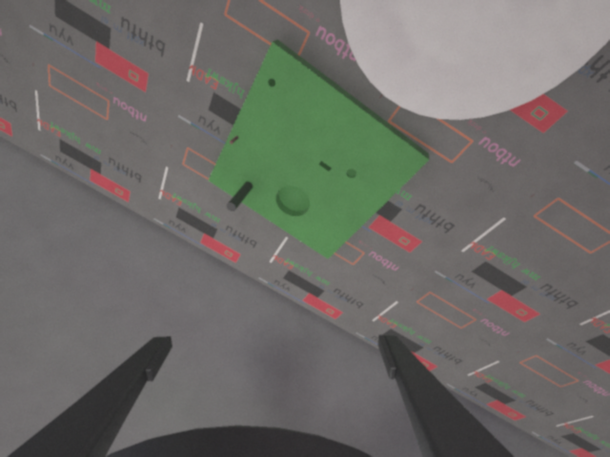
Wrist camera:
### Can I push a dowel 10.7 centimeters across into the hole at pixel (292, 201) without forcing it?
no

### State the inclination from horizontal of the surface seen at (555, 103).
0 degrees

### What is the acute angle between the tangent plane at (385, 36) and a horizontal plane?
15 degrees

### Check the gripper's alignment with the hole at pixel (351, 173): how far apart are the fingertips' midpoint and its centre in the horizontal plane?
7.3 centimeters

